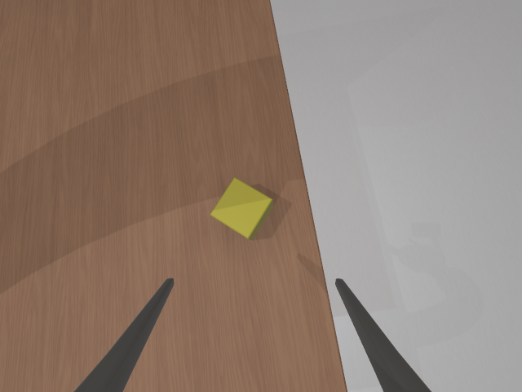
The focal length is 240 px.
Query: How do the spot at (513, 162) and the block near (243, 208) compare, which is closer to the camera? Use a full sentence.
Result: Weighing the spot at (513, 162) against the block near (243, 208) for camera distance, the nearer is the block near (243, 208).
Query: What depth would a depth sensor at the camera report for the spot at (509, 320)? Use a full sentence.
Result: Looking through the camera, the spot at (509, 320) is about 102.9 cm away.
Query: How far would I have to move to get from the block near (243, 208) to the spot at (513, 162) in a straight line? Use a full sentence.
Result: Between the block near (243, 208) and the spot at (513, 162), the distance is 159.9 cm.
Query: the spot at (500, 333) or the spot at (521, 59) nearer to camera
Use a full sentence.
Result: Between the spot at (521, 59) and the spot at (500, 333), the nearer to the camera turns out to be the spot at (500, 333).
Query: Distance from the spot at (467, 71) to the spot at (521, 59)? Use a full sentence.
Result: From the spot at (521, 59) to the spot at (467, 71) it is 30.1 cm.
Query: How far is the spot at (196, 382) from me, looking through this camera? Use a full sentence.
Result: By my estimate, the spot at (196, 382) is 24.2 cm from the camera.
